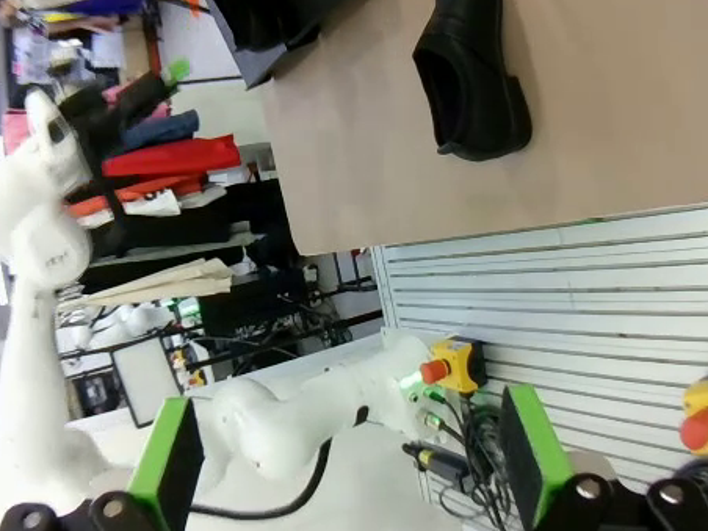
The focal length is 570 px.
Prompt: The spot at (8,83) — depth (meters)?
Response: 5.130

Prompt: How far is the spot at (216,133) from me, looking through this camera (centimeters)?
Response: 225.9

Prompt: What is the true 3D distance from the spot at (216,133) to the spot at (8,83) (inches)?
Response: 176.6

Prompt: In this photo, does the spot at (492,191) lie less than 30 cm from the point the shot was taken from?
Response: no

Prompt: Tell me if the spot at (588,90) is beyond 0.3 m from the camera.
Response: yes

